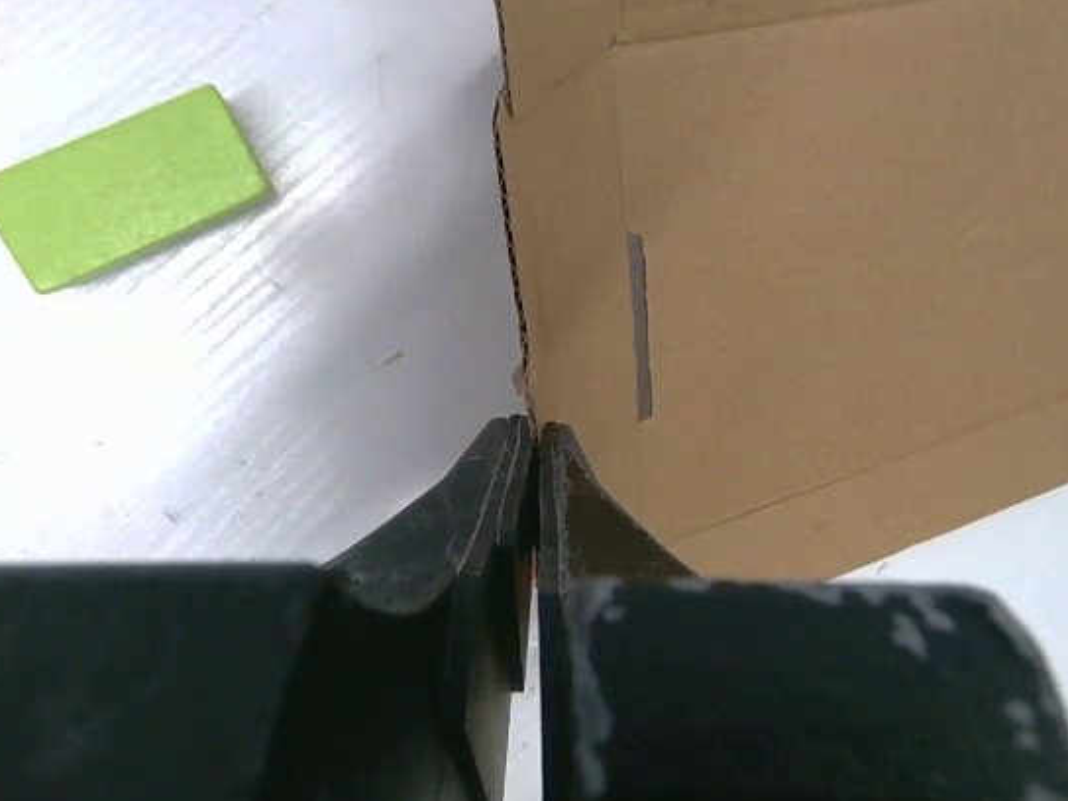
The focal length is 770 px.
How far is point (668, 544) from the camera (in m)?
0.22
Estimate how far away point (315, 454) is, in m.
0.19
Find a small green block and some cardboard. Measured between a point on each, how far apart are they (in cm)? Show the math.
Small green block: at (150, 179), depth ≈ 15.4 cm
Cardboard: at (839, 130), depth ≈ 20.2 cm
Difference in the image plane ≈ 15.8 cm
Depth difference = 20.2 - 15.4 = 4.8 cm
Distance = sqrt(difference in the image plane^2 + depth difference^2) = sqrt(15.8^2 + 4.8^2) = 16.5 cm
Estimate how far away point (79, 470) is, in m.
0.18
